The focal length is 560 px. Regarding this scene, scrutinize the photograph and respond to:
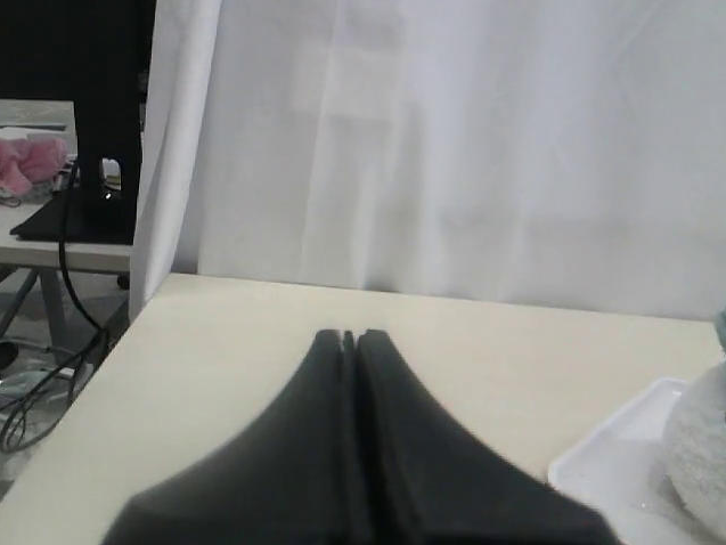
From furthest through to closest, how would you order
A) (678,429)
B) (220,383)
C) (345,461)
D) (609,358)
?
(609,358)
(220,383)
(678,429)
(345,461)

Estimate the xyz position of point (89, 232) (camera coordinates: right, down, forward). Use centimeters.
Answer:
(-37.3, -5.6, 76.7)

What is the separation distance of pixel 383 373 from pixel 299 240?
0.59 metres

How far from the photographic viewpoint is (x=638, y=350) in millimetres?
651

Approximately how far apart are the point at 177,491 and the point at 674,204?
0.75 m

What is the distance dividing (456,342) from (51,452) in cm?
39.1

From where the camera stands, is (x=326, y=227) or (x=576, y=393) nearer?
(x=576, y=393)

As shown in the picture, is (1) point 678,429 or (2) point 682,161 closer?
(1) point 678,429

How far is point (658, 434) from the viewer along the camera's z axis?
511mm

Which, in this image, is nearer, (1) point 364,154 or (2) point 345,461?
(2) point 345,461

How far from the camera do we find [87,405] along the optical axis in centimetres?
46.5

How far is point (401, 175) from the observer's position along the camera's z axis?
65.5cm

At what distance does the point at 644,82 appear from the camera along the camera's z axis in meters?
0.63

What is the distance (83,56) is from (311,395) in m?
0.77

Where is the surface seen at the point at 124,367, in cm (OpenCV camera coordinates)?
(-21.6, 8.6, 51.6)

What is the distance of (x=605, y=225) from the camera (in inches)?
27.32

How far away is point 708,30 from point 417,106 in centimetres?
32.5

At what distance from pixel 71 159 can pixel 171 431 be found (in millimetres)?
708

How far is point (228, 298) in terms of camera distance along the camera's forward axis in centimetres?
65.6

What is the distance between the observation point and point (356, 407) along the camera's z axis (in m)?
0.10

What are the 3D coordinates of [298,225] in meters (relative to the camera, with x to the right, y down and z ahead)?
(-0.078, -0.057, 0.671)

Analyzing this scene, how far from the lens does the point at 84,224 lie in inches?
30.97

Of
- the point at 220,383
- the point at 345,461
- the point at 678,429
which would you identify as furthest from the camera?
the point at 220,383
